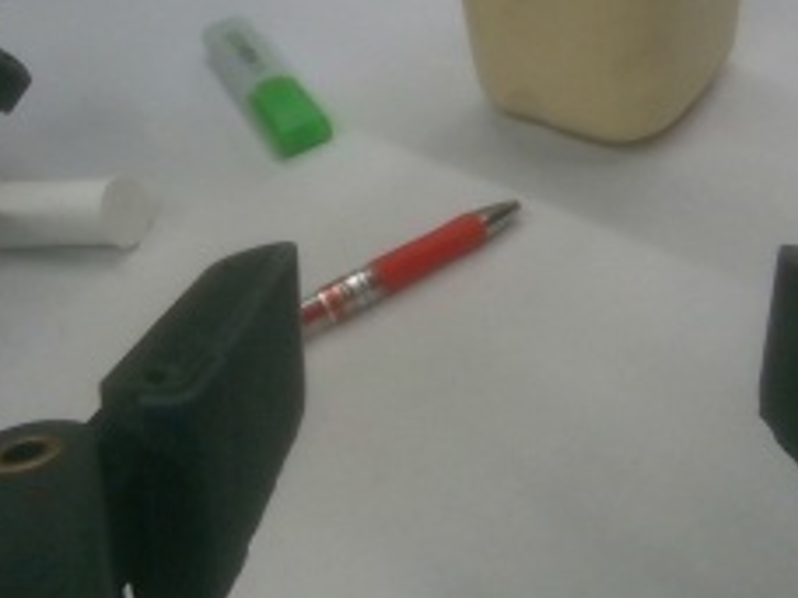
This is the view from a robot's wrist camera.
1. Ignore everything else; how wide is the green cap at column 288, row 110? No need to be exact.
About 1 inch.
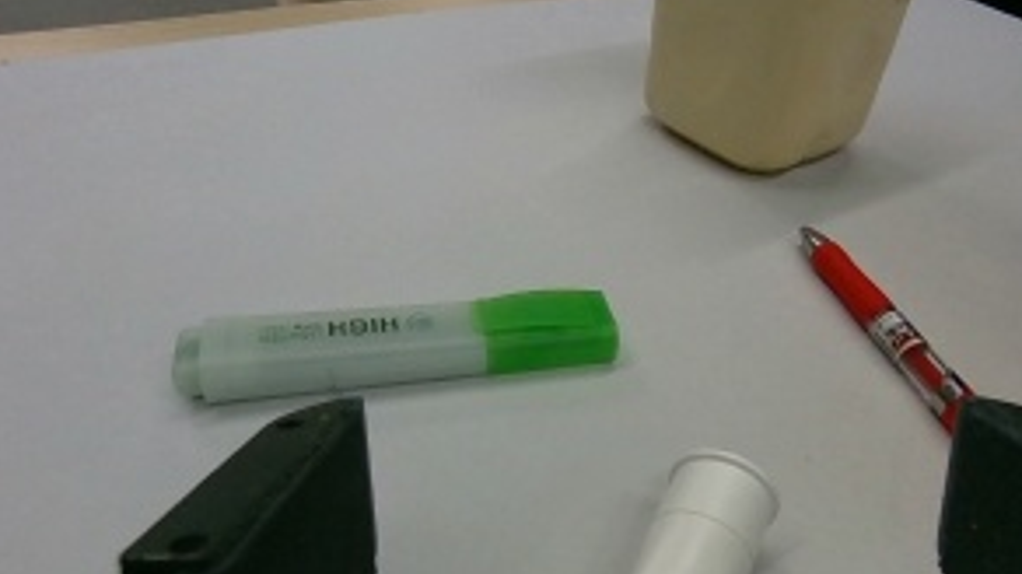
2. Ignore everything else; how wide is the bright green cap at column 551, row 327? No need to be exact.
About 1 inch.
